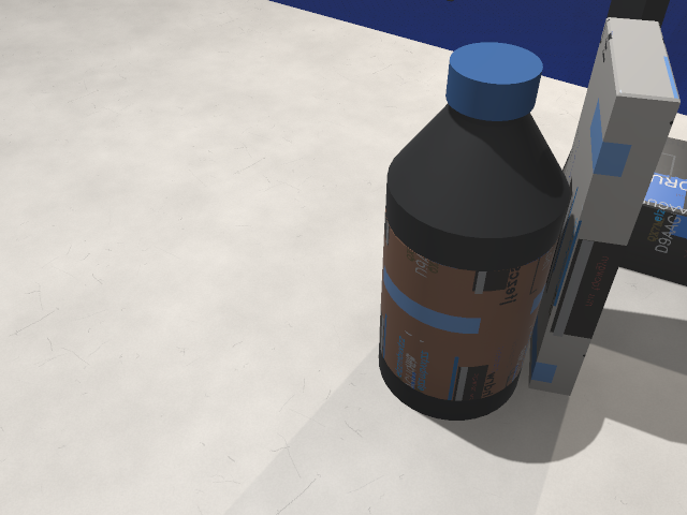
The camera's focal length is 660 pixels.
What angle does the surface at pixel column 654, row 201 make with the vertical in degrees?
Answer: 88
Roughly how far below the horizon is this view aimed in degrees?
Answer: 42
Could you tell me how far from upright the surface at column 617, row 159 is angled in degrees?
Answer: 0
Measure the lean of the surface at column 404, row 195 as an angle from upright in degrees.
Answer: 34
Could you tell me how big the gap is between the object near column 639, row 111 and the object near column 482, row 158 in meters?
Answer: 0.004
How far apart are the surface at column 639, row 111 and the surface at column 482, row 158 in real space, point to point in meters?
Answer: 0.050
